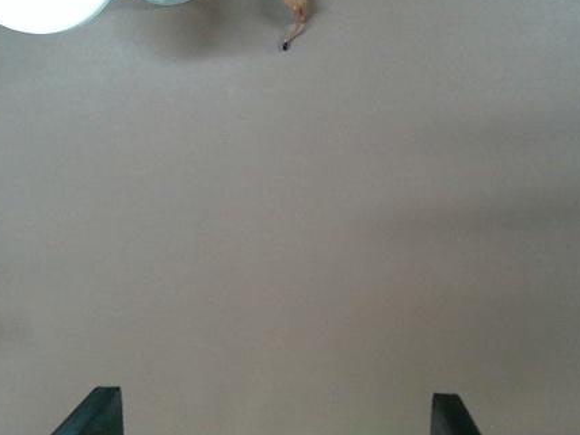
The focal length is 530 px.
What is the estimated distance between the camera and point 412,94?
578 millimetres

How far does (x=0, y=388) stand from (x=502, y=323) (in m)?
0.66

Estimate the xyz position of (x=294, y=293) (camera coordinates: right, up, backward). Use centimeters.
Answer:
(0.6, -9.3, -64.7)

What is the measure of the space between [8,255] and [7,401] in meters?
0.21

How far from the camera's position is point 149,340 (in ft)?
2.21

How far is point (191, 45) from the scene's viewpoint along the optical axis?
0.58 m

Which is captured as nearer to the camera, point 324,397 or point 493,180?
point 493,180

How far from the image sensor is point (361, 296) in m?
0.64

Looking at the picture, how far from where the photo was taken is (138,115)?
0.60 meters

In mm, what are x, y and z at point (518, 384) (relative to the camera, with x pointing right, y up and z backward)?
(296, -216, -663)

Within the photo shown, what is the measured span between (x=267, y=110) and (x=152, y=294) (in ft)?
0.88

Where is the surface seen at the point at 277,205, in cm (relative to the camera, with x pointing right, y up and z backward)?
(-1.5, 1.4, -61.9)

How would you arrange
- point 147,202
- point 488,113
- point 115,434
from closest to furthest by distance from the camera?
point 115,434 < point 488,113 < point 147,202

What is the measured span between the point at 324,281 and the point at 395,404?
19.7cm

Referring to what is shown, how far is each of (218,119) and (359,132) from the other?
0.16 metres

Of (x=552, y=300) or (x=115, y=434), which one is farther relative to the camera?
(x=552, y=300)

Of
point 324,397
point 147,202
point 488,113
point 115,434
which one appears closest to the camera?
point 115,434

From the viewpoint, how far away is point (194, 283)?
0.65 m

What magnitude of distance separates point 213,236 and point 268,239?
6.7 cm

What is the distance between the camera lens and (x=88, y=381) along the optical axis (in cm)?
69.5

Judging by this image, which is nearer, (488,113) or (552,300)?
(488,113)

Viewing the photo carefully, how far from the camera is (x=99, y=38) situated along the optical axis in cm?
58.1

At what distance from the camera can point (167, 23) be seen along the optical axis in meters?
0.57
